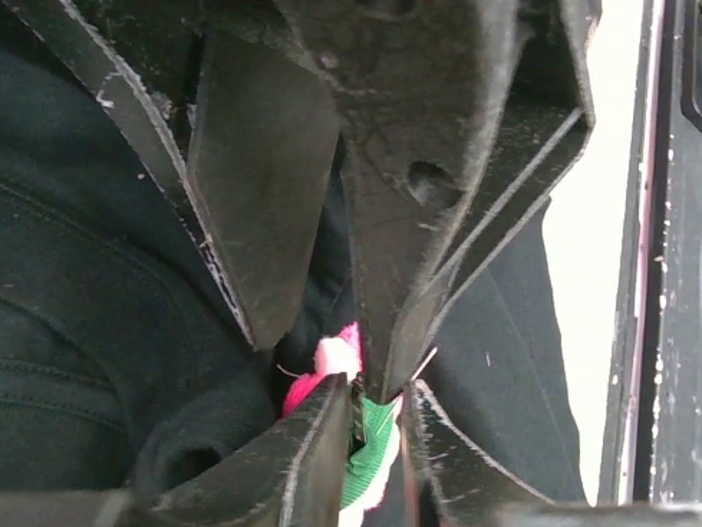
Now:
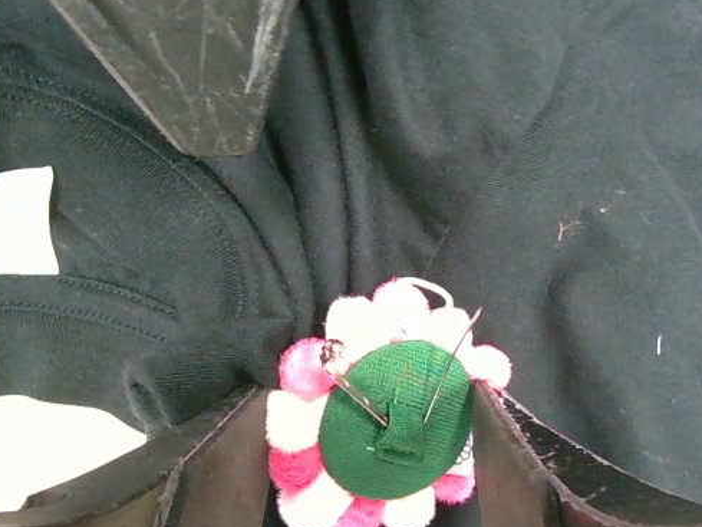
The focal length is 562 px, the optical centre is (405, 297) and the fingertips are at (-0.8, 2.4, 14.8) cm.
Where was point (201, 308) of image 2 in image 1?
[139, 376]
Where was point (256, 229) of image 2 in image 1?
[199, 294]
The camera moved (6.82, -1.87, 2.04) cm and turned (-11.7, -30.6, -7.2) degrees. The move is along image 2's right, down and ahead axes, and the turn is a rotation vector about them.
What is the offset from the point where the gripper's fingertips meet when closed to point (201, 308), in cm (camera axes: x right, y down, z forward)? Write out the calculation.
Match in image 1: (139, 376)
Lens distortion: small
Without the rotation = (139, 376) rotated by (11.7, 30.6, 7.2) degrees = (457, 244)
Shift in x = 457 - 201 = 256 px
Pixels from centre = 457 - 405 = 52 px
Depth = (focal length * move right - pixels from centre * move ahead) / shift = (562 * 6.82 - 52 * 2.04) / 256 = (3832.84 - 106.08) / 256 = 3726.76 / 256 = 14.6 cm
Right of the camera = (x - centre x) * depth / focal length = (201 - 405) * 14.6 / 562 = -5.3 cm
Down from the camera = (y - centre y) * depth / focal length = (308 - 297) * 14.6 / 562 = 0.3 cm
Offset = (right, down, depth) - fingertips = (-5.3, 0.3, 14.6) - (-0.8, 2.4, 14.8) = (-4.5, -2.1, -0.2) cm
Between the fingers? maybe
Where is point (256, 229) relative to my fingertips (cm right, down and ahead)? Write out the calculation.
Match in image 1: (199, 294)
Lens distortion: small
Without the rotation = (199, 294) rotated by (11.7, 30.6, 7.2) degrees = (517, 171)
Shift in x = 517 - 256 = 261 px
Pixels from centre = 517 - 405 = 112 px
Depth = (focal length * move right - pixels from centre * move ahead) / shift = (562 * 6.82 - 112 * 2.04) / 261 = (3832.84 - 228.48) / 261 = 3604.36 / 261 = 13.8 cm
Right of the camera = (x - centre x) * depth / focal length = (256 - 405) * 13.8 / 562 = -3.7 cm
Down from the camera = (y - centre y) * depth / focal length = (229 - 297) * 13.8 / 562 = -1.7 cm
Offset = (right, down, depth) - fingertips = (-3.7, -1.7, 13.8) - (-0.8, 2.4, 14.8) = (-2.9, -4.1, -1.0) cm
Between the fingers? no
